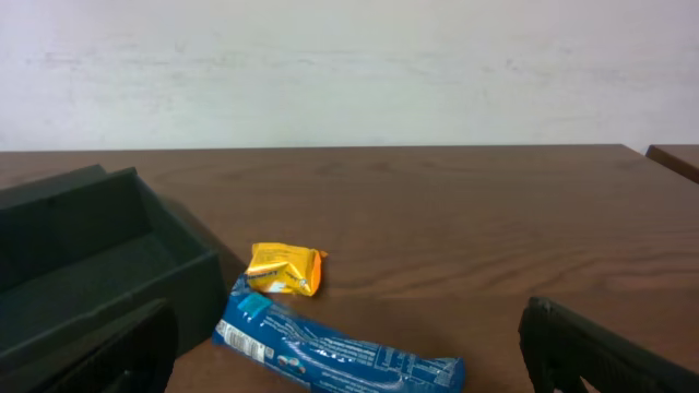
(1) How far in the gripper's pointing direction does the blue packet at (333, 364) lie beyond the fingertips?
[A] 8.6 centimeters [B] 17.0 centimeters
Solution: A
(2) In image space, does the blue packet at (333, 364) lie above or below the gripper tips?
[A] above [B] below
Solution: B
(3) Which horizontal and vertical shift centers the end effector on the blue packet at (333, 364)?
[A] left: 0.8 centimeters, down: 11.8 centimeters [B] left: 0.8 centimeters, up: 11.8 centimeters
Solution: A
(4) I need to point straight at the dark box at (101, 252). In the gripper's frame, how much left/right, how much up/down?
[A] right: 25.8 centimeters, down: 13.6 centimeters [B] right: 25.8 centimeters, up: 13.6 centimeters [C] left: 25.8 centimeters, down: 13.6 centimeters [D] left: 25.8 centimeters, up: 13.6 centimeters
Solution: C
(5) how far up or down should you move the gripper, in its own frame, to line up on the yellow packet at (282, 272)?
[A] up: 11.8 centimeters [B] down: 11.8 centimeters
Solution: B
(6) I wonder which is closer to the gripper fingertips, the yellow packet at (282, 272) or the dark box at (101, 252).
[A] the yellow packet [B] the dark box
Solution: A
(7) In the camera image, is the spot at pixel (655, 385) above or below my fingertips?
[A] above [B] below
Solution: B
